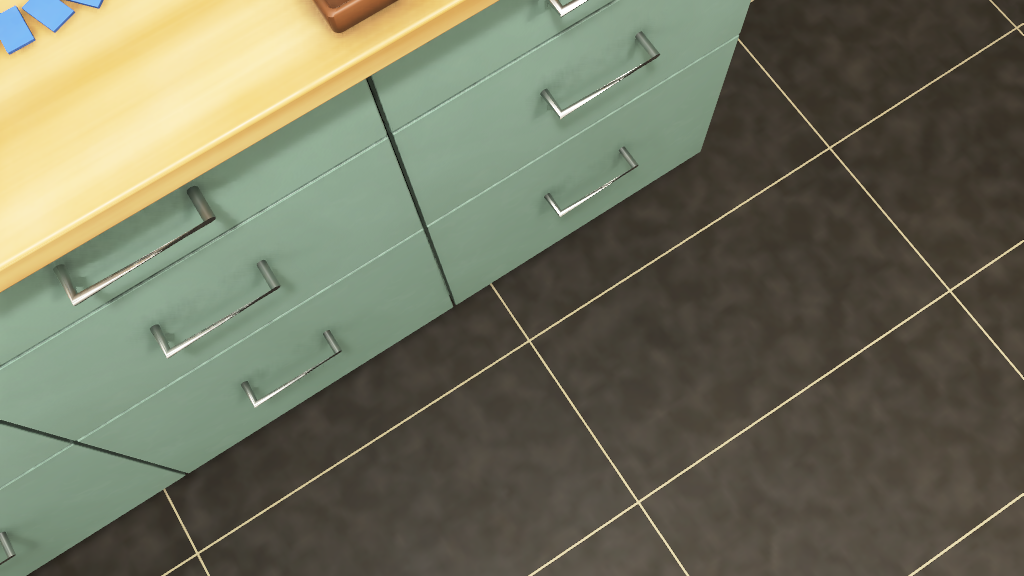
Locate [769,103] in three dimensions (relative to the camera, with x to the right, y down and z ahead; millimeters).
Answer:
(441, -316, 1607)

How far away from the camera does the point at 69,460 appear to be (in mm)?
1074

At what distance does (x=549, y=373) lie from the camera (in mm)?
1485

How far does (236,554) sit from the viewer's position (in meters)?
1.425

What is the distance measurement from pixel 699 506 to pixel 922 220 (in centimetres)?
59.8

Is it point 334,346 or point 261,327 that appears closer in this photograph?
point 261,327

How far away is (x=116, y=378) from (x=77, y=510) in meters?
0.361

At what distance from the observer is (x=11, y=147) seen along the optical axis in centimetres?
67.8

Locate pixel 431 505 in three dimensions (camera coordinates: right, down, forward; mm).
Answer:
(-123, 332, 1433)

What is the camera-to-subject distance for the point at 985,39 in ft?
5.326

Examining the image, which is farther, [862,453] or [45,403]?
[862,453]

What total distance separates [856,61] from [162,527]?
4.516ft

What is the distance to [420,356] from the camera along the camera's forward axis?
4.932 ft

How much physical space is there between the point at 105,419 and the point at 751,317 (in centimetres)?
95.5

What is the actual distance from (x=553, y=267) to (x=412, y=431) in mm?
349

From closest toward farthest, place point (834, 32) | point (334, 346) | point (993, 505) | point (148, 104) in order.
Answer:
point (148, 104)
point (334, 346)
point (993, 505)
point (834, 32)

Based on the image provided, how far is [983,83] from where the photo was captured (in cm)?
159.9

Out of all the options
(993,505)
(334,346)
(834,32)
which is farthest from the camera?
(834,32)

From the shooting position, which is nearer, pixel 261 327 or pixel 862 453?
pixel 261 327

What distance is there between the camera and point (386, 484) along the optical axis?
4.744ft

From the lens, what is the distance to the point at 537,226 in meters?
1.324

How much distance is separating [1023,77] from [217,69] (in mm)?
1432

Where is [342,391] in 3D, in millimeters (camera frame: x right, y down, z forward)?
(-270, 165, 1492)
